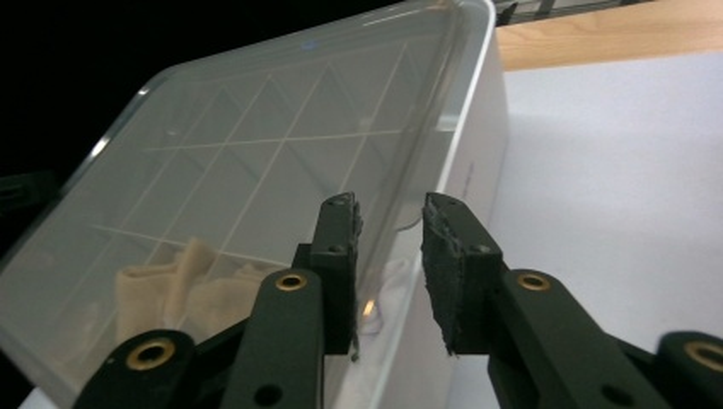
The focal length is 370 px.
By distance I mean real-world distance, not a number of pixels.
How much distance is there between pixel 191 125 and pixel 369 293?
0.897ft

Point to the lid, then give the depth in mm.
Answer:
(256, 128), 274 mm

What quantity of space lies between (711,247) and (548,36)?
0.206 meters

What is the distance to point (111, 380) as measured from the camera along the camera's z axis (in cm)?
5.2

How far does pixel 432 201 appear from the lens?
0.096m

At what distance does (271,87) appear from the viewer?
29.3 cm

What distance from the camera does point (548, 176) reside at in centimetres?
19.8

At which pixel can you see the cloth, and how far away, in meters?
[179, 282], 0.180 meters

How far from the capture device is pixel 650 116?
0.192 meters

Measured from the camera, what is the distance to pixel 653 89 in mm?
200

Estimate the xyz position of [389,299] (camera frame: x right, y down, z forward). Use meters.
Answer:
(0.009, 0.029, 0.112)

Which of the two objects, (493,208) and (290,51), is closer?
(493,208)

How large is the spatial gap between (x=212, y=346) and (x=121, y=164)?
1.039ft

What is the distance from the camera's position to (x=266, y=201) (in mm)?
222

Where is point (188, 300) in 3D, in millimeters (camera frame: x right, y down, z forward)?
(-75, 42, 162)

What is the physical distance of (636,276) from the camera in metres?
0.153

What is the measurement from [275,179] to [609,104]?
0.650 ft

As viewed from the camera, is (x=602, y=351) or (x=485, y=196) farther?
(x=485, y=196)
